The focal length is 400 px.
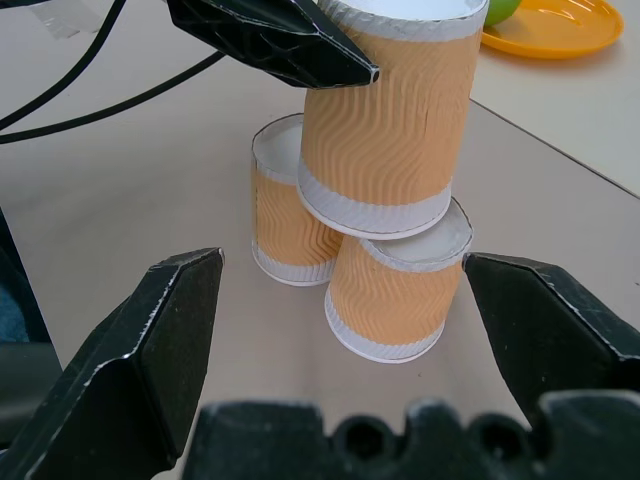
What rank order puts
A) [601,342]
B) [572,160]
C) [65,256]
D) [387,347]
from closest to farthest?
[601,342]
[387,347]
[65,256]
[572,160]

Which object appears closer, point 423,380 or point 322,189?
point 322,189

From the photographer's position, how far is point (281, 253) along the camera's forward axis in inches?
9.09

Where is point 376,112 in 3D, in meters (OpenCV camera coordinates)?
(0.020, -0.041, 0.130)

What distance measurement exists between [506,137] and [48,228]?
36.9 cm

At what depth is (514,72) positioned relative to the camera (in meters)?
0.41

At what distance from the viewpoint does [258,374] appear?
209 mm

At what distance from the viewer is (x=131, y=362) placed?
0.06 m

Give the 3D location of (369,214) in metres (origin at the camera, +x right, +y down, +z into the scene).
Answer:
(0.022, -0.010, 0.161)

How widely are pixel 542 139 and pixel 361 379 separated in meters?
0.27

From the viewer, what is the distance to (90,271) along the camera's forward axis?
25.2cm

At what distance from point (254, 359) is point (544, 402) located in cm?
17.9

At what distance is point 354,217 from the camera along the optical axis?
16.3 centimetres

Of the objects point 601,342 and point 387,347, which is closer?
point 601,342

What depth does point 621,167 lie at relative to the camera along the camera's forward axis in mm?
320

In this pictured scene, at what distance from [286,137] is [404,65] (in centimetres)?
9.7

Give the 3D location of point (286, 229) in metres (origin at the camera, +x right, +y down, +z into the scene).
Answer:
(-0.015, -0.005, 0.215)

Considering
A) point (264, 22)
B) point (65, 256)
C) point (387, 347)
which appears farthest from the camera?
point (65, 256)

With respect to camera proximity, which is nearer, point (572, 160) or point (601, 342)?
point (601, 342)

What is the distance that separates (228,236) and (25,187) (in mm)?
170

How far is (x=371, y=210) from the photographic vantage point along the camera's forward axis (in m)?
0.16

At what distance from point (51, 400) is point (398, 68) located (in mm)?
116

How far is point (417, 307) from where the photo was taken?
0.597ft
